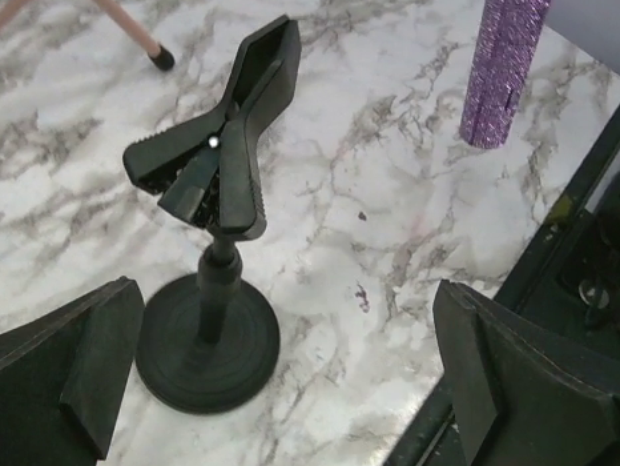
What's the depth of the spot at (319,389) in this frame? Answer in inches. about 15.9 in
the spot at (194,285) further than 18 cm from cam yes
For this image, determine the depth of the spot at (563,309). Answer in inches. about 19.2 in
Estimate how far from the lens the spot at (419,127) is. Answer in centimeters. about 56.5 cm
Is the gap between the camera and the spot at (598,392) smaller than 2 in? no
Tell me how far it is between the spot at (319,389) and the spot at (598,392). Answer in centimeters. about 34.7 cm
